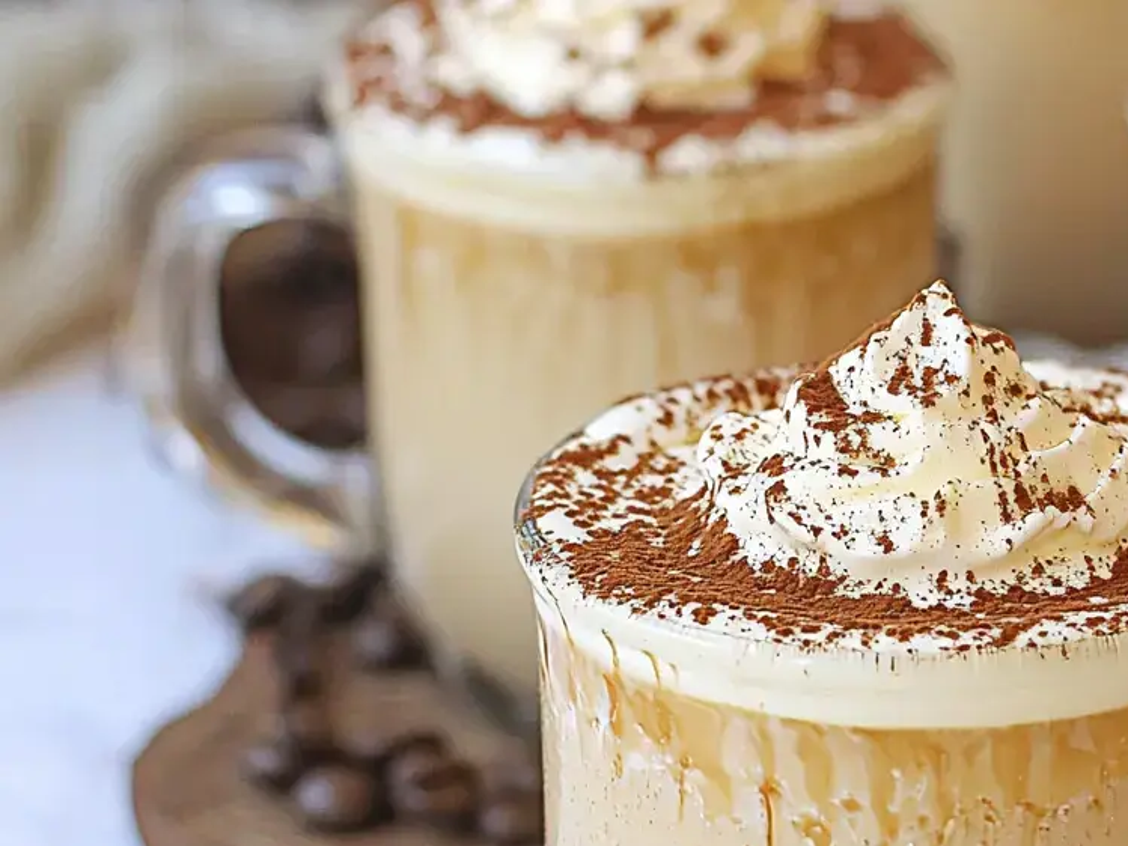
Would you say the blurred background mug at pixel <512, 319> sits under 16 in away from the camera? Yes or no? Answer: No.
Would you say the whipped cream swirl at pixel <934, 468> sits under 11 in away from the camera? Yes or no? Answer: No.
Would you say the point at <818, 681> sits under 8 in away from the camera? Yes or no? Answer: No.
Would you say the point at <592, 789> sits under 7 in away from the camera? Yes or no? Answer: No.
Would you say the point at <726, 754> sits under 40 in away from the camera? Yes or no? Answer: Yes.
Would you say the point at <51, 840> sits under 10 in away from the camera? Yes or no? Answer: No.
